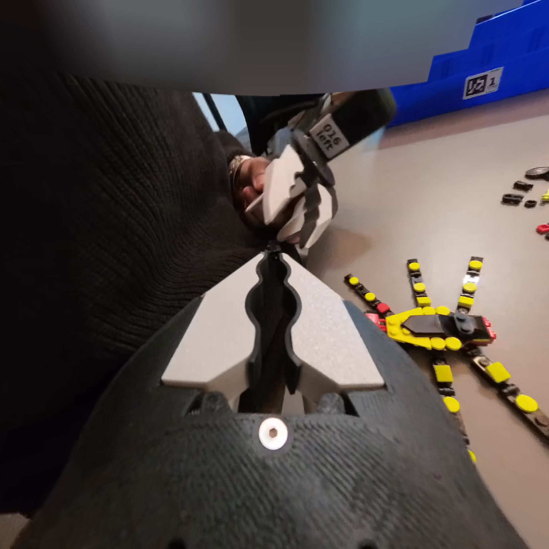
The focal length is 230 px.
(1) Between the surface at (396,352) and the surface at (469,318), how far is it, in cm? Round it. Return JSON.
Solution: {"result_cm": 12}
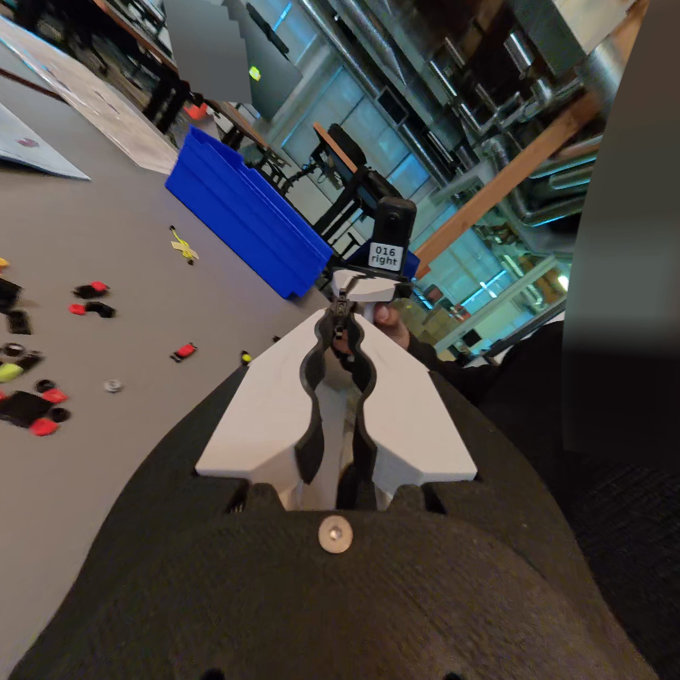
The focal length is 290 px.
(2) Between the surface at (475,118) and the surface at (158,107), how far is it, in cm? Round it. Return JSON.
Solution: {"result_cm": 377}
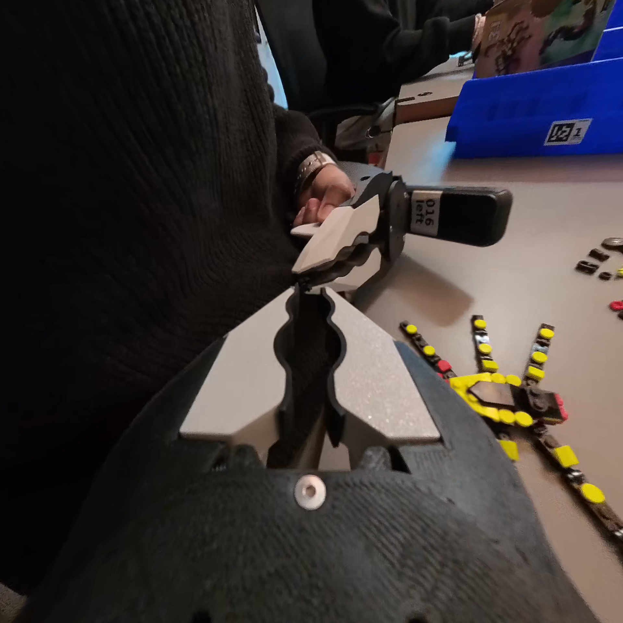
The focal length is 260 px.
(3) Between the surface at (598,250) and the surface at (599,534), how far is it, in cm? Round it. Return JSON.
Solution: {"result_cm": 24}
